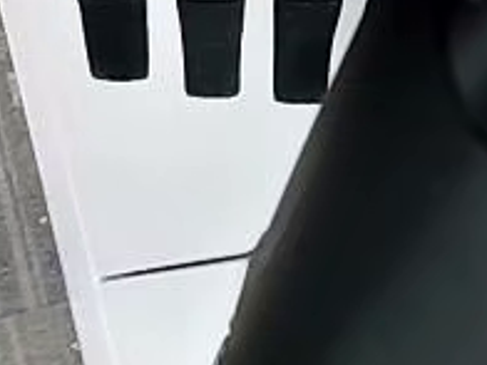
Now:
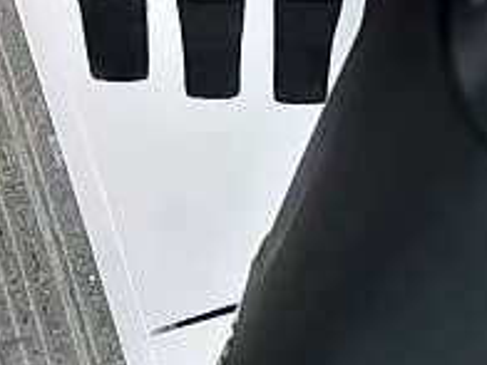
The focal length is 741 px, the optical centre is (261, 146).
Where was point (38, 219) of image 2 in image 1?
out of view
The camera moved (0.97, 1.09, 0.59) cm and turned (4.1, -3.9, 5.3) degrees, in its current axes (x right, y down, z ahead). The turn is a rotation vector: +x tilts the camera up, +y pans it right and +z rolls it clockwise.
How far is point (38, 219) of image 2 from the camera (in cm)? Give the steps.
Same point in image 1: out of view, so can't triangulate
Estimated depth ≈ 63.6 cm
